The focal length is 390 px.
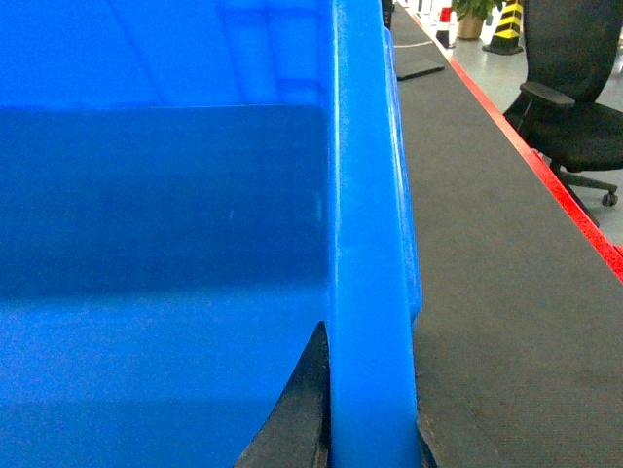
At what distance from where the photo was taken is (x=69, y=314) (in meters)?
0.250

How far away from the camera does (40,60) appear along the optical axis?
26.0 centimetres

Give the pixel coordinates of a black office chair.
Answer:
(574, 97)

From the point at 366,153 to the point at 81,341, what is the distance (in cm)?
23.0

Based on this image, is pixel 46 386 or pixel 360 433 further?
pixel 46 386

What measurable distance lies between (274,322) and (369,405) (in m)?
0.175

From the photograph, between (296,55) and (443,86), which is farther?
(443,86)

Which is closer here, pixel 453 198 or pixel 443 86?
pixel 453 198

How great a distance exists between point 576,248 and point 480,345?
242 mm

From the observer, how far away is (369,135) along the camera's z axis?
0.307 feet

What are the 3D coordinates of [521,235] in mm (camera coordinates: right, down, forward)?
(293, -10, 564)

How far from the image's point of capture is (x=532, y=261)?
20.48 inches

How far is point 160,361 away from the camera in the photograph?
229mm

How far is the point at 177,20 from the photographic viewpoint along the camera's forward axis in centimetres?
23.3

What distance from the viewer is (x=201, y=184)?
0.892 feet

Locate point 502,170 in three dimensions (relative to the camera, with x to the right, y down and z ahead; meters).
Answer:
(0.336, -0.132, 0.713)

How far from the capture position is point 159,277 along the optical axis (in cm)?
25.6

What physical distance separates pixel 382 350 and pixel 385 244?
2.1cm
